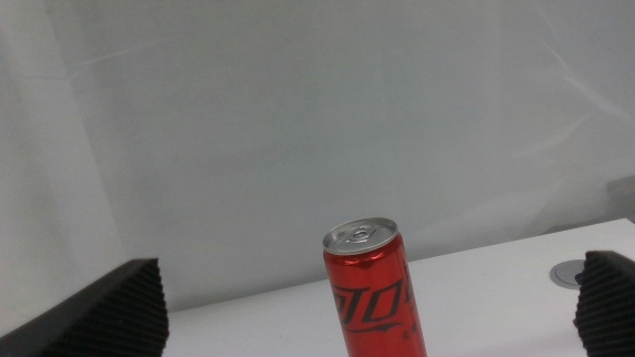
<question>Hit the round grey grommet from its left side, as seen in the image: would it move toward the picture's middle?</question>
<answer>no</answer>
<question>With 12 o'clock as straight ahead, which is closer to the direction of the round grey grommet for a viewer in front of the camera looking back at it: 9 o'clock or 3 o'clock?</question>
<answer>9 o'clock</answer>
